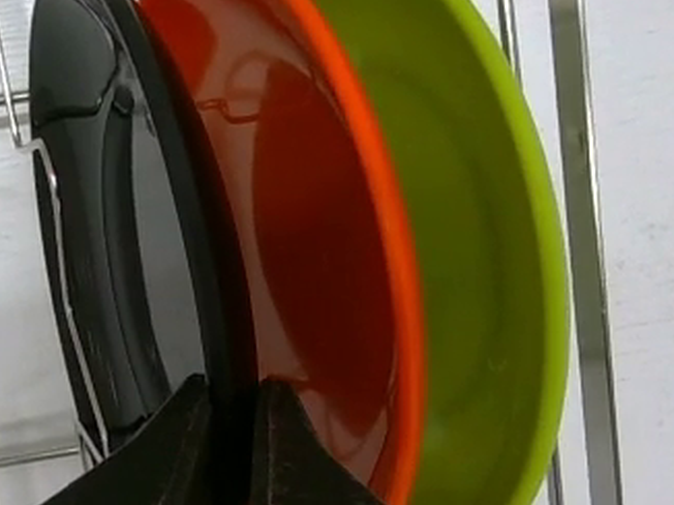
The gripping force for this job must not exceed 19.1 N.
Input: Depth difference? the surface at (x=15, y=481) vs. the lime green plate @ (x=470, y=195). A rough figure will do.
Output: 11 cm.
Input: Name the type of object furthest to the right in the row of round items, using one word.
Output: Plate
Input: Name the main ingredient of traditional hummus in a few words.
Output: Chickpeas
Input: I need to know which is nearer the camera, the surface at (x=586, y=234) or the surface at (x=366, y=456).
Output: The surface at (x=366, y=456).
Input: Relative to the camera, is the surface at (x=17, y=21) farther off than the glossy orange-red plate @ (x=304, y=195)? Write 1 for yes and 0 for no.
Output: 1
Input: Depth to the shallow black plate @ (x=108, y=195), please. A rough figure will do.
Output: 19 cm.
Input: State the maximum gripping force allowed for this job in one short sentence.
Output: The maximum gripping force allowed is 19.1 N.
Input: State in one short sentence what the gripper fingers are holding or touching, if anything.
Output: The gripper fingers are at the rim of the black plate.
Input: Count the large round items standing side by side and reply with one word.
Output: Three
